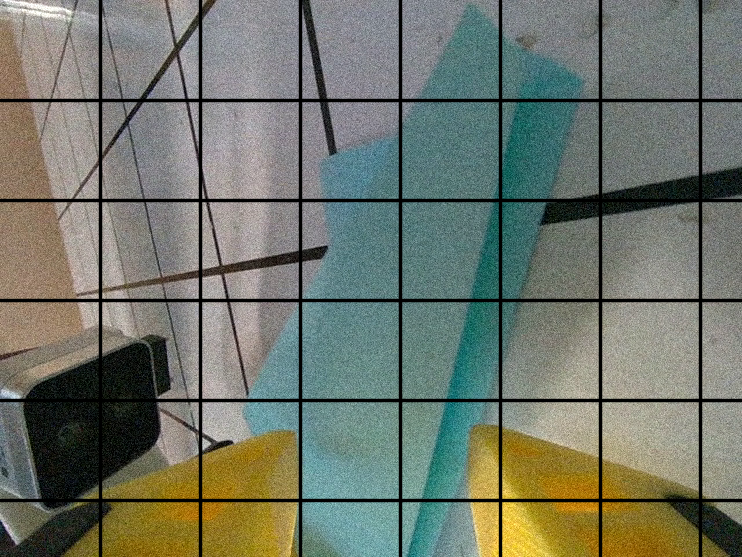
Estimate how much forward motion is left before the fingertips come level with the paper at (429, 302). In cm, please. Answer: 2.4 centimetres
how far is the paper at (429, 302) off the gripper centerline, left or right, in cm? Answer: 1.1 centimetres right
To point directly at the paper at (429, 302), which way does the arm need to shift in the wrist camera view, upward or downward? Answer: Up
